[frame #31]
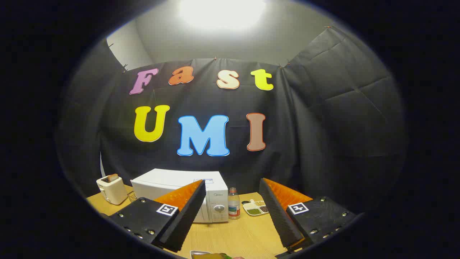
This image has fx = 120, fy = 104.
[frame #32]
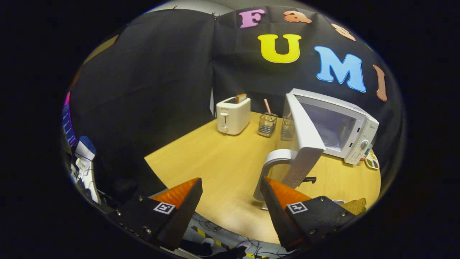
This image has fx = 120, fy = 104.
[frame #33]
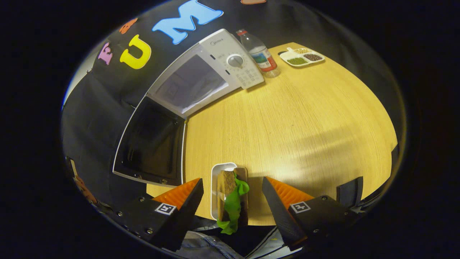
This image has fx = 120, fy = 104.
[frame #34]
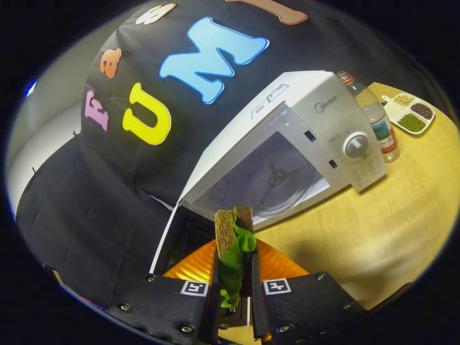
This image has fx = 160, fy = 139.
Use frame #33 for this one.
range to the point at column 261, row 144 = 27.8cm.
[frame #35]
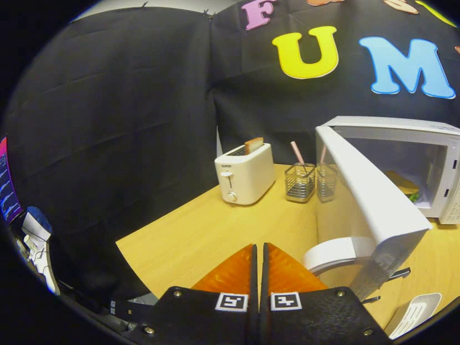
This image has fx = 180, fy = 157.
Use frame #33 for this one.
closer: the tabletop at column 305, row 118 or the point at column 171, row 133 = The tabletop at column 305, row 118.
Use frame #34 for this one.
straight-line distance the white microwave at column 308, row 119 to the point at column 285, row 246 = 31.6cm.
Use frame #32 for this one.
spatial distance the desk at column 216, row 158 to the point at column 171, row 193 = 36.4cm.
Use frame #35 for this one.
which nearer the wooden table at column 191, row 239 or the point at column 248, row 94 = The wooden table at column 191, row 239.
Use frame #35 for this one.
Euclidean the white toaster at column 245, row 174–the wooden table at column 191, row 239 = 25.4cm.
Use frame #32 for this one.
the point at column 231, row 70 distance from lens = 85.0cm.
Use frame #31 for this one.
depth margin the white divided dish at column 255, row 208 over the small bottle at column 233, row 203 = 10.0cm.
